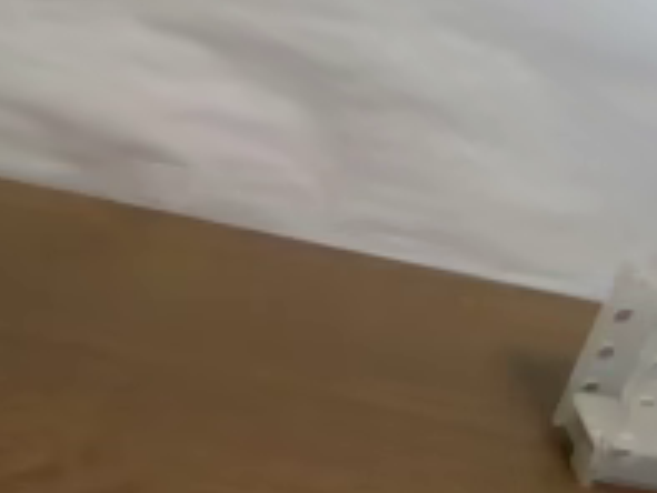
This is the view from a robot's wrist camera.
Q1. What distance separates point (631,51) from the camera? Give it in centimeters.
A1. 61.8

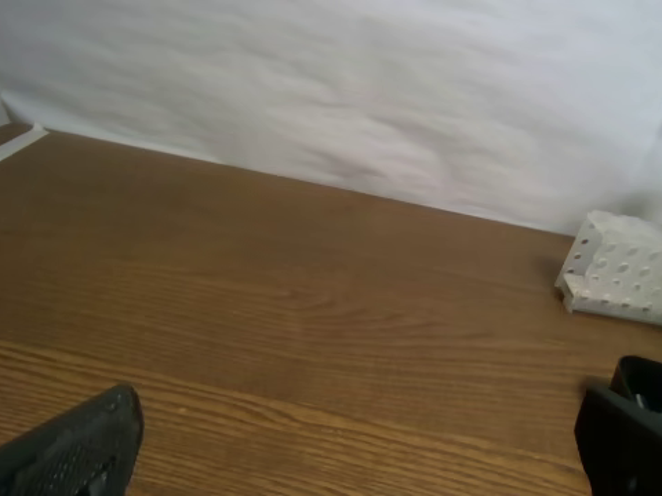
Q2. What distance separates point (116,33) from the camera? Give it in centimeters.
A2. 59.9

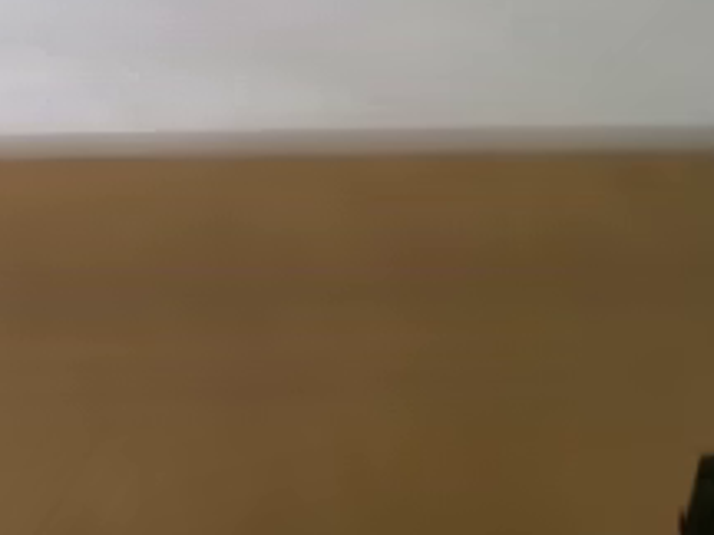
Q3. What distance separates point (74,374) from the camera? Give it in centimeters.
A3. 56.1

